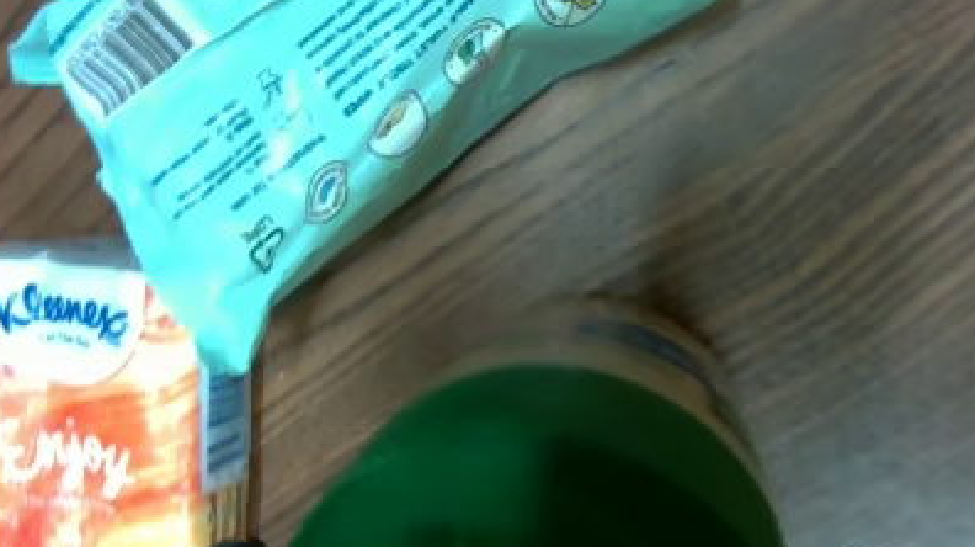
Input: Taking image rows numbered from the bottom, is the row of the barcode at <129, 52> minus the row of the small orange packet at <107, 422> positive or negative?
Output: Positive.
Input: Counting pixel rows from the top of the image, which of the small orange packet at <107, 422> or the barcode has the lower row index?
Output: The barcode.
